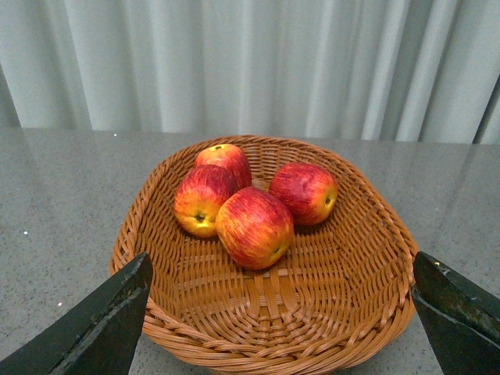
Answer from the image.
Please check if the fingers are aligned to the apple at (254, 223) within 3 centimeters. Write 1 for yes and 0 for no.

0

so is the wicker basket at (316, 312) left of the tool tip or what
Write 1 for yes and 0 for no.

0

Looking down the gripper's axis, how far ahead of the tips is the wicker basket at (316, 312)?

91 millimeters

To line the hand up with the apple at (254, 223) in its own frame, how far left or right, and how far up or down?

5 millimeters left, 83 millimeters down

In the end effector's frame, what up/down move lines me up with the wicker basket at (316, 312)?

140 millimeters down

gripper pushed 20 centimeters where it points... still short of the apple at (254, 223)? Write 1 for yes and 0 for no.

0

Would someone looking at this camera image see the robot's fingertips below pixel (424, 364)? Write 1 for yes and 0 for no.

0

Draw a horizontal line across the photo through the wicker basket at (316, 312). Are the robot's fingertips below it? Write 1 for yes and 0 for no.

0

